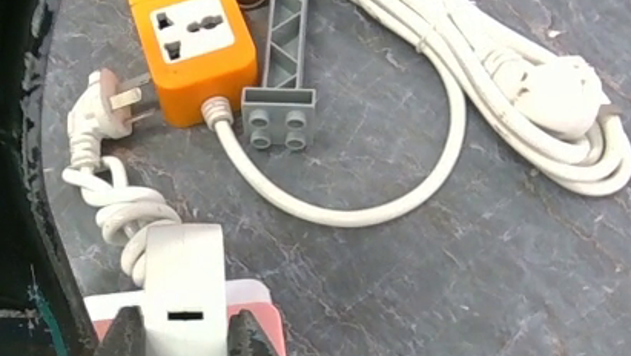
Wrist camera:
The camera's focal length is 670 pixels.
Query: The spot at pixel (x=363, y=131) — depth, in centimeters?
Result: Somewhere near 32.4cm.
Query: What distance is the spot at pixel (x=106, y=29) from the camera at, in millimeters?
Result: 352mm or so.
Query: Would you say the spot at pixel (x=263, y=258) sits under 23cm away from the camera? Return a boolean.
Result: False
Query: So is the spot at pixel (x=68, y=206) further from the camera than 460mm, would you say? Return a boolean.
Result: False
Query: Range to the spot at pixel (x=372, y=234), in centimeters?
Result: Looks like 29.8cm.
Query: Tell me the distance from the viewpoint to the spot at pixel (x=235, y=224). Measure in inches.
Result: Looks like 11.7in.
